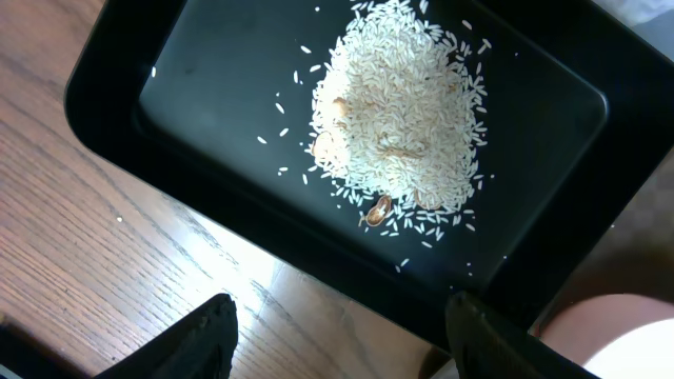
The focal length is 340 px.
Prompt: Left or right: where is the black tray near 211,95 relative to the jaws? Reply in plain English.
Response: With respect to the fingers, the black tray near 211,95 is located on the left.

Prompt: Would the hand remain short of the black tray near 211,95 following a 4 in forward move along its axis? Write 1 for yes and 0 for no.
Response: 1

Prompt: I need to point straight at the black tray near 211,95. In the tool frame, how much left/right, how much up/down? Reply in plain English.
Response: To line the gripper up with the black tray near 211,95 in its own frame, it should move 3.0 in to the left and 1.4 in up.

